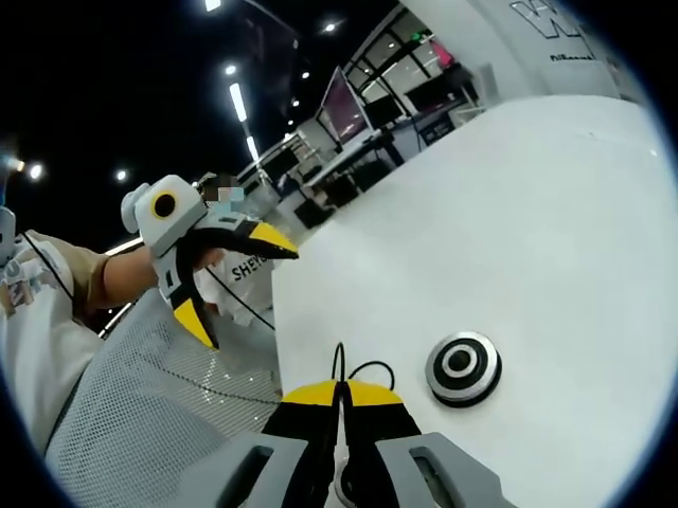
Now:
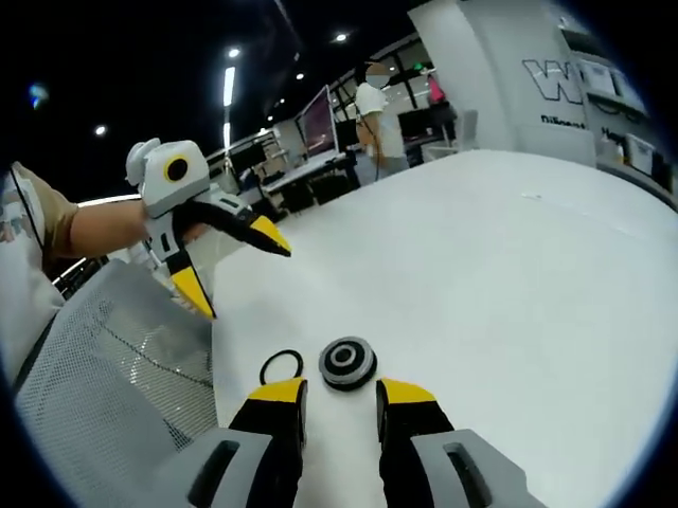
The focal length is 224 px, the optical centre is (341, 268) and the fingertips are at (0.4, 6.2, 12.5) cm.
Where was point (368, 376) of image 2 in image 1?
[492, 384]
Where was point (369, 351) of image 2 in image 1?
[493, 352]
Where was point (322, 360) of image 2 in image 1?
[430, 368]
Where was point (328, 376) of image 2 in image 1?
[439, 389]
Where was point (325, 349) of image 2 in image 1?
[432, 355]
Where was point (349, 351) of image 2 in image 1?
[467, 355]
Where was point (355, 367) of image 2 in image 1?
[477, 377]
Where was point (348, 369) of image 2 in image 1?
[467, 380]
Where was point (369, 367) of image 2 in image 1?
[494, 374]
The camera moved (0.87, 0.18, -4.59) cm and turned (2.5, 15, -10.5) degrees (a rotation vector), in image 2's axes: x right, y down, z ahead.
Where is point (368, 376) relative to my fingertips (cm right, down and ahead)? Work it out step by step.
Same point in image 1: (492, 384)
Lens distortion: too large to triangulate
Depth by eye ≈ 14.5 cm
Right of the camera ≈ 1.9 cm
Down from the camera ≈ 7.6 cm
From the fingertips = (right, down, depth) − fingertips = (1.9, 7.6, 14.5) − (0.4, 6.2, 12.5) = (1.5, 1.4, 2.0) cm
If I closed now, would that point be between the fingertips? no
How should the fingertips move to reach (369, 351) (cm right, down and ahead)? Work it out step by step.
Same point in image 1: (493, 352)
Lens distortion: too large to triangulate
Depth by eye ≈ 15.5 cm
Right of the camera ≈ 2.0 cm
Down from the camera ≈ 6.1 cm
From the fingertips = (right, down, depth) − fingertips = (2.0, 6.1, 15.5) − (0.4, 6.2, 12.5) = (1.6, -0.1, 3.0) cm
If I closed now, would that point be between the fingertips? no
